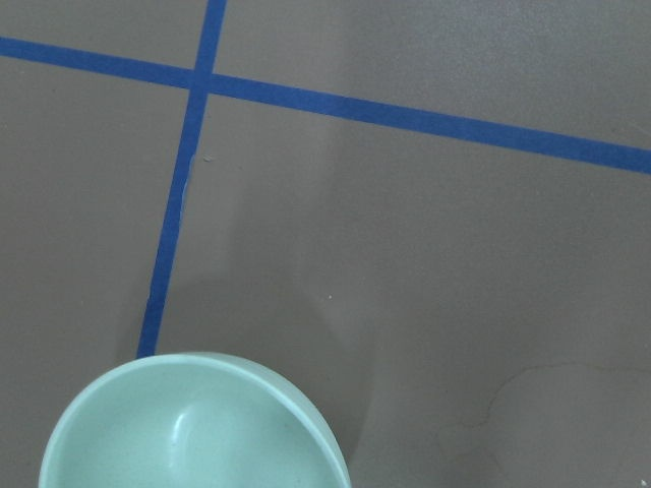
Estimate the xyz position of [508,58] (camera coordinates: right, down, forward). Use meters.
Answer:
(0.083, -0.083, 0.212)

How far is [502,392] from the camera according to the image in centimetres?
21.8

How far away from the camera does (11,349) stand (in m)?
0.261

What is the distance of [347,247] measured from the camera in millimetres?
228

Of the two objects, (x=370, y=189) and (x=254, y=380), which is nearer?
(x=254, y=380)

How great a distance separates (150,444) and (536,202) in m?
0.215

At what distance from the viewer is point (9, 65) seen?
0.837 ft

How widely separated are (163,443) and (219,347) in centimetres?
5.3

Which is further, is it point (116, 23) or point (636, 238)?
point (116, 23)

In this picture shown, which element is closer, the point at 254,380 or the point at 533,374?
the point at 254,380

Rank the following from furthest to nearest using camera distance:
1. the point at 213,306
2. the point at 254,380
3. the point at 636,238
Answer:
the point at 213,306, the point at 636,238, the point at 254,380

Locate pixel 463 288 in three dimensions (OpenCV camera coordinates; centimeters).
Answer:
(6.4, 2.1, 21.9)

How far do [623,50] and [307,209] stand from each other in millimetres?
157

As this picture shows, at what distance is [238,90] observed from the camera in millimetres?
234

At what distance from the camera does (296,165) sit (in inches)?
9.07

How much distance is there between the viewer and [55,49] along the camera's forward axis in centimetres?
25.0

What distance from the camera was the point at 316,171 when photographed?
0.229 metres

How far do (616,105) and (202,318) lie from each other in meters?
0.219

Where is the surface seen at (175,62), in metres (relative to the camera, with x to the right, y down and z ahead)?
(-0.077, -0.092, 0.239)

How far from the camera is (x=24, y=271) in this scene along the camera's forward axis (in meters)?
0.258

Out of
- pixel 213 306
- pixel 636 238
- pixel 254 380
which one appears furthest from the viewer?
pixel 213 306

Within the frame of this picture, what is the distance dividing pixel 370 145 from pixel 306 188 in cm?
3.7

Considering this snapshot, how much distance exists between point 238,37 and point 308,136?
0.202ft
